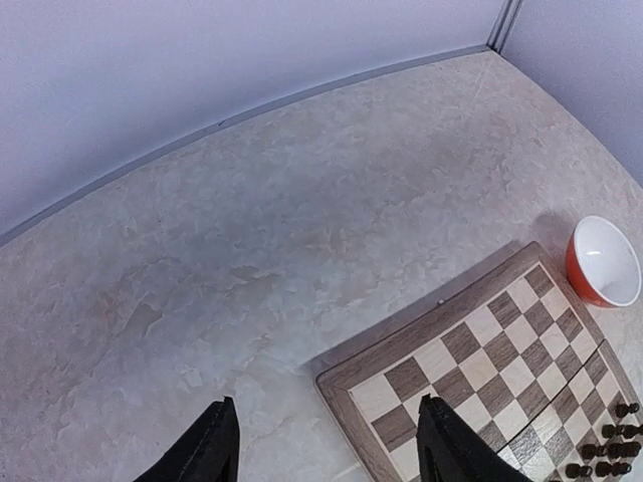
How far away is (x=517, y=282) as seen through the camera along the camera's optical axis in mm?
328

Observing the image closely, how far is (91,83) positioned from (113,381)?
320 millimetres

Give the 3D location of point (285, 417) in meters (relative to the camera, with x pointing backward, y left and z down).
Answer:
(-0.278, 0.032, 0.150)

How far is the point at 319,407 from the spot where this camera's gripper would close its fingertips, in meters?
0.211

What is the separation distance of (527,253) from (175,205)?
39.7 centimetres

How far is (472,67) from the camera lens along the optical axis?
575mm

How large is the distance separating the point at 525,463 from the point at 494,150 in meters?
0.403

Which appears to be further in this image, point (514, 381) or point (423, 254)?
point (423, 254)

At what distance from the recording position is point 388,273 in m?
0.352

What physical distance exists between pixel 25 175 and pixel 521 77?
0.853m

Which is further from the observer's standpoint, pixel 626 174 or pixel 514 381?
pixel 626 174

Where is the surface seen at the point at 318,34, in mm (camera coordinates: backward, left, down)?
(-451, 6, -297)

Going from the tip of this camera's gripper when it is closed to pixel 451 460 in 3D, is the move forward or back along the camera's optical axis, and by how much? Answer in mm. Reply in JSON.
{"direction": "back", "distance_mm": 28}

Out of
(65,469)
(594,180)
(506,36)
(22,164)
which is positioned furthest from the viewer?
(506,36)

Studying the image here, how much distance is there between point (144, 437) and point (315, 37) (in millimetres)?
527

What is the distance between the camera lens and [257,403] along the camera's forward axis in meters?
0.281

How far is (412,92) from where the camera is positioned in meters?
0.507

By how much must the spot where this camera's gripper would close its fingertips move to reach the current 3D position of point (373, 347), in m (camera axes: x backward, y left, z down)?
(-0.195, -0.041, 0.039)

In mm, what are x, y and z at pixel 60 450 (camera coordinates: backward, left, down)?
(-233, 252, 200)

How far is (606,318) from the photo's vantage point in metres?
0.337

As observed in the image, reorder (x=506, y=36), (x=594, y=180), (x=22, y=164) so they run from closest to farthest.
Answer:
1. (x=22, y=164)
2. (x=594, y=180)
3. (x=506, y=36)

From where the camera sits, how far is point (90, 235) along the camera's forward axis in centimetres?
34.9

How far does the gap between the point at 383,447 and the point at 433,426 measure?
0.667ft

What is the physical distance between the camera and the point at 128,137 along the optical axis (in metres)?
0.405

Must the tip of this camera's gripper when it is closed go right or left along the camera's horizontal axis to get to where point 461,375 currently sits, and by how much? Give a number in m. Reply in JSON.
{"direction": "right", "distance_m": 0.120}

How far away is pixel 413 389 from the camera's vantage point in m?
0.272

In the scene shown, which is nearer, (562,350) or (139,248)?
(562,350)
